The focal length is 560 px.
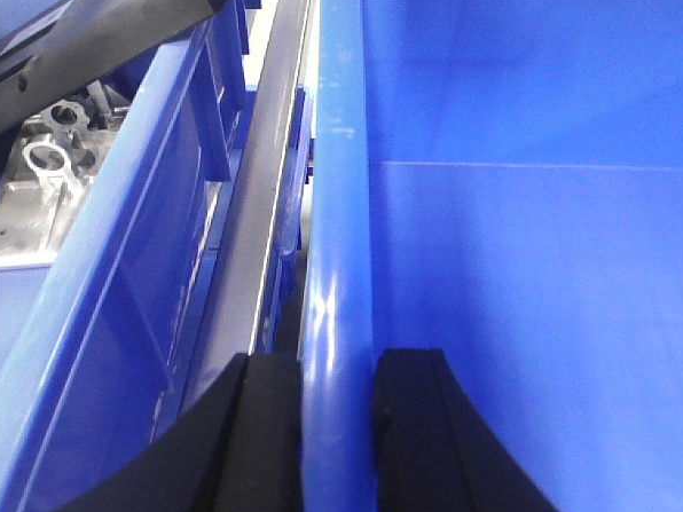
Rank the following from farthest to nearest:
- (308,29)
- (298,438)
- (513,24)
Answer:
(308,29) > (513,24) > (298,438)

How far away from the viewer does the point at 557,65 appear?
0.291 m

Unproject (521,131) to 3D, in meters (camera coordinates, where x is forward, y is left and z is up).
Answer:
(0.335, -0.106, 0.074)

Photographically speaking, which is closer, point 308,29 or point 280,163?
point 280,163

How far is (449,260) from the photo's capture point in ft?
1.082

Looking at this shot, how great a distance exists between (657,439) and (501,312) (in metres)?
0.091

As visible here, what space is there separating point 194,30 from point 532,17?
0.172 m

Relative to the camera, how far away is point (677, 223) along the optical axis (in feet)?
1.129

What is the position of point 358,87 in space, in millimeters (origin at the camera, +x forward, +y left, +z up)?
(184, -6, 55)

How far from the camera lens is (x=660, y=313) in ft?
1.045

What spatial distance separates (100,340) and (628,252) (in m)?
0.282

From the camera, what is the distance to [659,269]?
32.9 cm

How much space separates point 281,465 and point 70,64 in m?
0.328

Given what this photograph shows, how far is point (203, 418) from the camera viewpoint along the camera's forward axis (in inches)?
3.48

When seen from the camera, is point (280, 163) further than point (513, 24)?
Yes

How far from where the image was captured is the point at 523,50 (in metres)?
0.284

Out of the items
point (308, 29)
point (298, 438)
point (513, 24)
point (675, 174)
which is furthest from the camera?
point (308, 29)

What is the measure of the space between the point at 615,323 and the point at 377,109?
17.3 cm

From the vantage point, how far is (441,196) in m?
0.355

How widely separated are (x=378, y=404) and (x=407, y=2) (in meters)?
0.225

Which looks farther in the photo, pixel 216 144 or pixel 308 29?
pixel 308 29

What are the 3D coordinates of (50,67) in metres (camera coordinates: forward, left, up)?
(0.340, 0.177, 0.116)

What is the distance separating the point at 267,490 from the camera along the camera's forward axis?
78 millimetres
